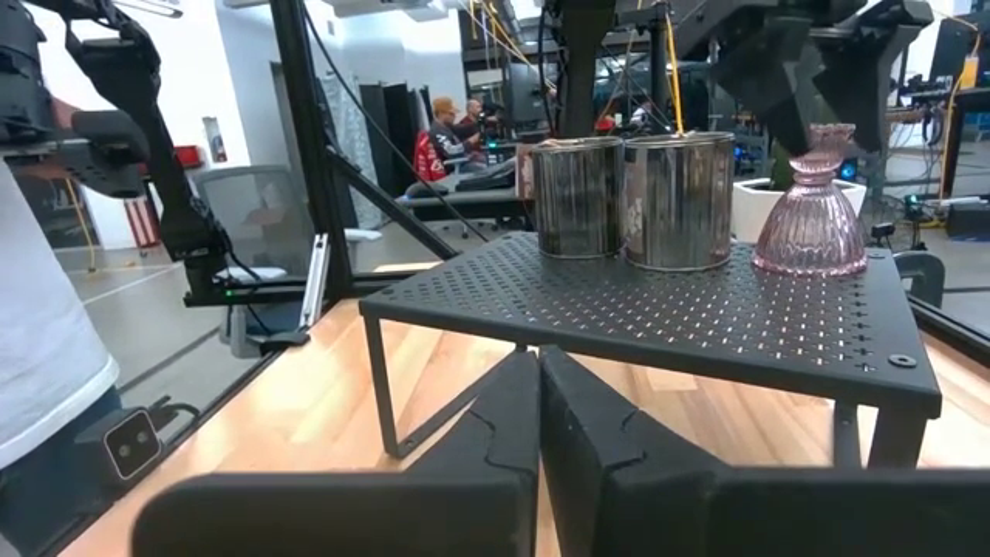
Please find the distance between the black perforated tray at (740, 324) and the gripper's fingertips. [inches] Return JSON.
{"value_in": 7.8}
